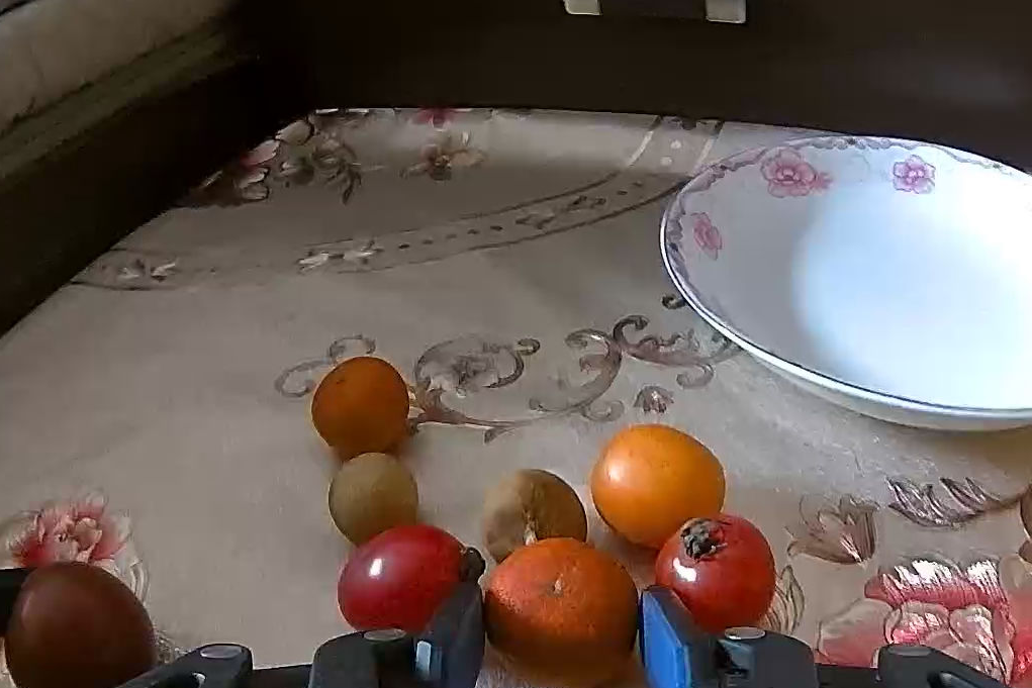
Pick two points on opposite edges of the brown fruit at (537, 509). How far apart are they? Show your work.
Physical size ≈ 2.5 cm
Edge pixels: (483, 521), (580, 500)
Apparent size = √((580 - 483)² + (521 - 500)²) = 99 px
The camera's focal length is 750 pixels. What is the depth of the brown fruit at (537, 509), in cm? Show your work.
Distance from the camera = focal length · physical size / apparent size = 750 · 2.5 / 99 = 18.9 cm
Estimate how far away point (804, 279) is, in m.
0.271
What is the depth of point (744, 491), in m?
0.207
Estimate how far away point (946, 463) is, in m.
0.204
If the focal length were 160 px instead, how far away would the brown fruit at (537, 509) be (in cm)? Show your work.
Distance from the camera = focal length · physical size / apparent size = 160 · 2.5 / 99 = 4.0 cm
